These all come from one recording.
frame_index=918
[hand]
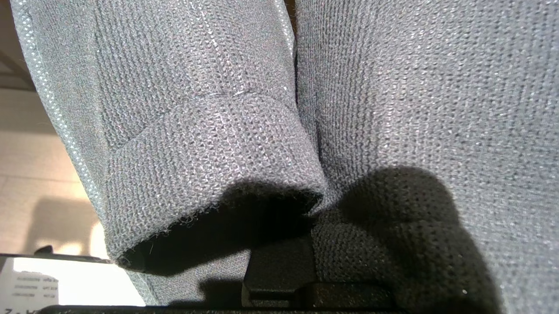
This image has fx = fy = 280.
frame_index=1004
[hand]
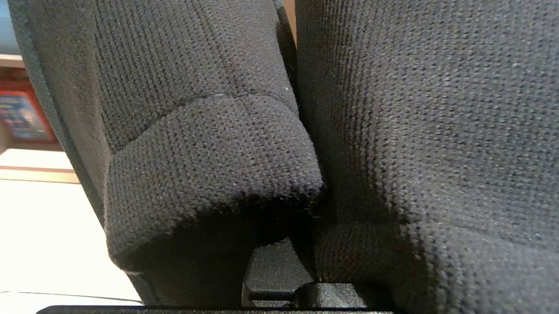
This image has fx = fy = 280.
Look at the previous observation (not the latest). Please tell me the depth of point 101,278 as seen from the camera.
38.3 cm
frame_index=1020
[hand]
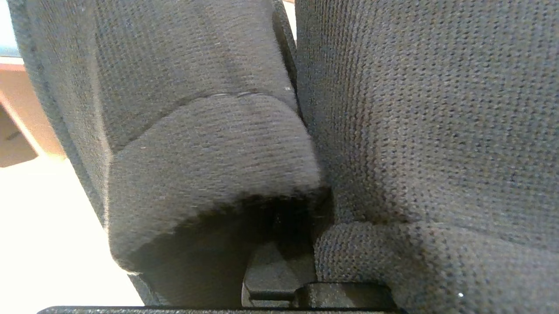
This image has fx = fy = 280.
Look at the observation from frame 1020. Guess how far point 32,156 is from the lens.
87.8 cm
